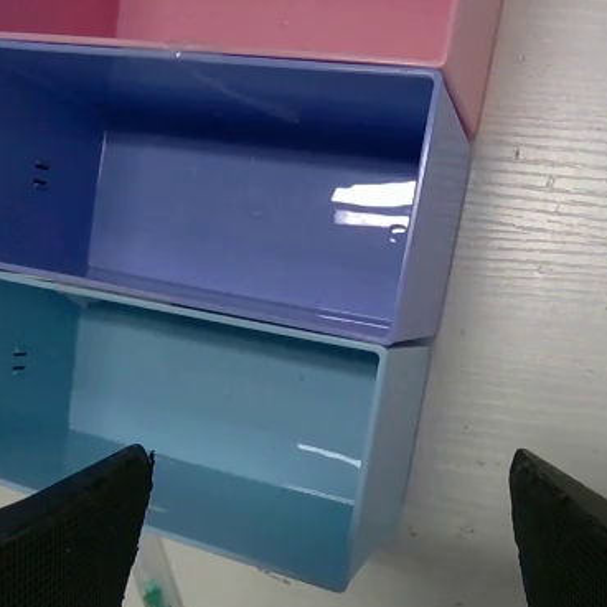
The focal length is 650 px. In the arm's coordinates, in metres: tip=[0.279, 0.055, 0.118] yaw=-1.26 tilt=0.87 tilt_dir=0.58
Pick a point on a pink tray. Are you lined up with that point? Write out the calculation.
Pink tray: pixel (396, 25)
Going straight down, the gripper lands at: (376, 438)
Offset right in the image: about -0.010 m, ignoring height (the point only appears right of the landing spot because of the viewpoint)
Offset up in the image: about 0.146 m
Image right, in the arm's axes = (cos(yaw), sin(yaw)) = (cos(-1.26), sin(-1.26)) = (0.306, -0.952)
Image up, in the arm's axes = (-sin(yaw), cos(yaw)) = (0.952, 0.306)
Move = offset right * image right + offset up * image up = -0.010 * (0.306, -0.952) + 0.146 * (0.952, 0.306) = (0.136, 0.054) m
New position = tip + move = (0.279, 0.055) + (0.136, 0.054) = (0.415, 0.109) m
Length of the move = sqrt(0.136^2 + 0.054^2) = 0.146 m
Lined up (within 0.02 m)? 0.146 >= 0.02, so no
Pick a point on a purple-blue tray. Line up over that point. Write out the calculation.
Purple-blue tray: pixel (286, 192)
Going straight down, the gripper lands at: (376, 438)
Offset right in the image: about -0.054 m
Offset up in the image: about 0.088 m
Image right, in the arm's axes = (cos(yaw), sin(yaw)) = (cos(-1.26), sin(-1.26)) = (0.306, -0.952)
Image up, in the arm's axes = (-sin(yaw), cos(yaw)) = (0.952, 0.306)
Move = offset right * image right + offset up * image up = -0.054 * (0.306, -0.952) + 0.088 * (0.952, 0.306) = (0.067, 0.078) m
New position = tip + move = (0.279, 0.055) + (0.067, 0.078) = (0.346, 0.133) m
Length of the move = sqrt(0.067^2 + 0.078^2) = 0.103 m
Lined up to begin with (within 0.02 m)? 0.103 >= 0.02, so no
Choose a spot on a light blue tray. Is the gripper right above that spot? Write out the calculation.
Light blue tray: pixel (279, 429)
Going straight down, the gripper lands at: (376, 438)
Offset right in the image: about -0.058 m
Offset up in the image: about -0.007 m
Image right, in the arm's axes = (cos(yaw), sin(yaw)) = (cos(-1.26), sin(-1.26)) = (0.306, -0.952)
Image up, in the arm's axes = (-sin(yaw), cos(yaw)) = (0.952, 0.306)
Move = offset right * image right + offset up * image up = -0.058 * (0.306, -0.952) + (-0.007) * (0.952, 0.306) = (-0.024, 0.053) m
New position = tip + move = (0.279, 0.055) + (-0.024, 0.053) = (0.255, 0.108) m
Length of the move = sqrt((-0.024)^2 + 0.053^2) = 0.058 m
Lined up (within 0.02 m)? 0.058 >= 0.02, so no
